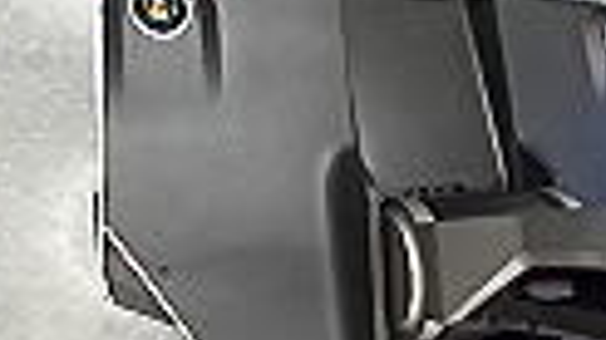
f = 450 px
Q: how much deeper in the frame is pixel column 174, row 243 than pixel column 440, row 303
I need it in cm. Answer in JSON.
A: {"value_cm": 6.8}
Q: I'm trying to tell which is farther from the camera, pixel column 293, row 263 or pixel column 534, row 273. Answer in JSON.
A: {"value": "pixel column 293, row 263"}
Q: Tell me if pixel column 312, row 219 is nearer to the camera than 90 centimetres. Answer in JSON.
A: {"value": true}
Q: How far are pixel column 440, row 303 and pixel column 534, row 273 from each other (cm)? Answer in JSON.
A: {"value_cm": 6.9}
Q: Next, the distance between pixel column 174, row 243 and pixel column 312, row 219. I need it in cm. Answer in JSON.
A: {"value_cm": 11.9}
Q: Camera distance of pixel column 120, row 179 (cm)? Answer in JSON.
A: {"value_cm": 39.0}
Q: From where this photo was taken, how far away is pixel column 145, row 130 (cm)? Answer in JSON.
A: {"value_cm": 40.0}
Q: what's the real distance pixel column 120, row 179 to pixel column 145, row 130
I need it in cm. Answer in JSON.
A: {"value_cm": 4.7}
